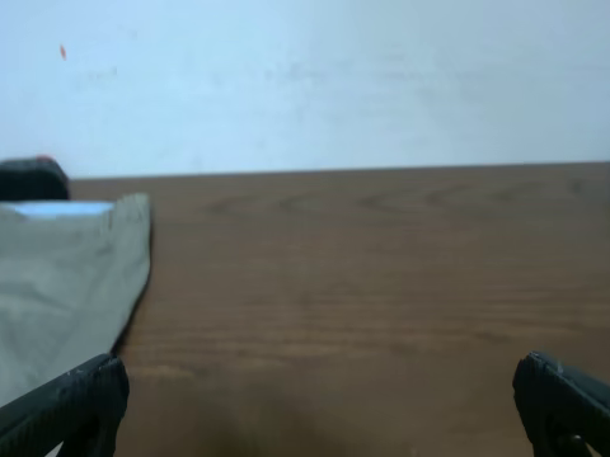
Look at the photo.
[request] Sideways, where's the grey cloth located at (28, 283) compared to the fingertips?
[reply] To be in line with the grey cloth located at (28, 283), the fingertips should slide 0.25 m left.
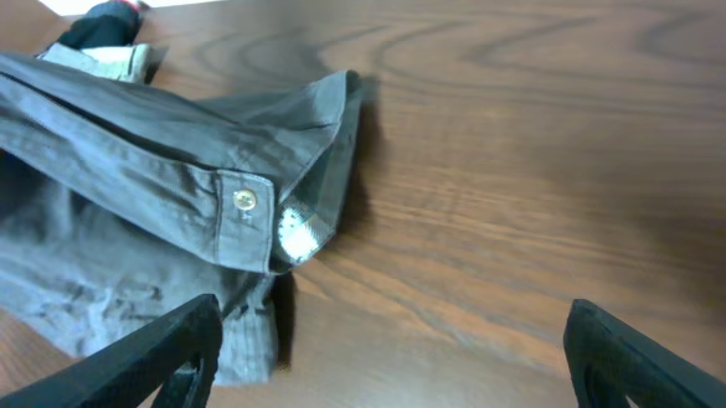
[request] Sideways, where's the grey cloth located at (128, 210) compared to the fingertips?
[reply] To be in line with the grey cloth located at (128, 210), the fingertips should slide 0.18 m left.
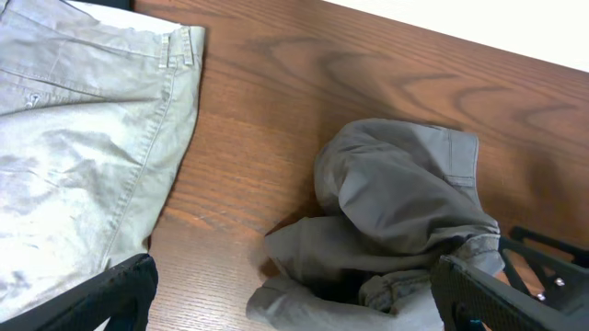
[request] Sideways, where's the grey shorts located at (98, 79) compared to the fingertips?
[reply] To be in line with the grey shorts located at (98, 79), the fingertips should slide 0.23 m left.
